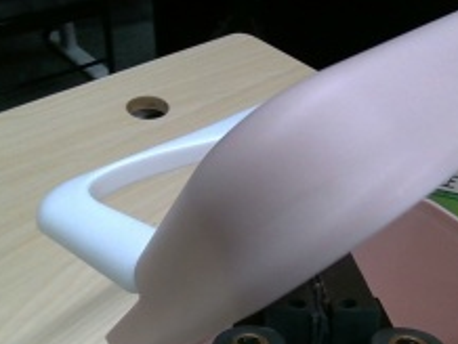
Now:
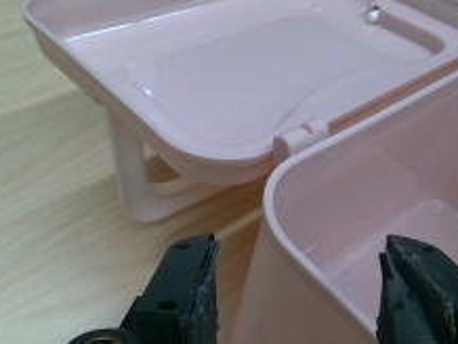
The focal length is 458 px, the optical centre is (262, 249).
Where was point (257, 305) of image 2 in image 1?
out of view
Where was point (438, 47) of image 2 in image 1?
hidden
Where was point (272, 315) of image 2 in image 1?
out of view
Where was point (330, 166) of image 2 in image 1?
out of view
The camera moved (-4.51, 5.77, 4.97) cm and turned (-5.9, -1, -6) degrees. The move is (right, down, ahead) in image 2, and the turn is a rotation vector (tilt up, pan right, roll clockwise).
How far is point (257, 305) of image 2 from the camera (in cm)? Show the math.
Match in image 1: out of view, so can't triangulate
Depth ≈ 17.5 cm
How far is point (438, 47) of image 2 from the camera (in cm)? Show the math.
Match in image 1: hidden, so can't triangulate
Depth ≈ 26.3 cm
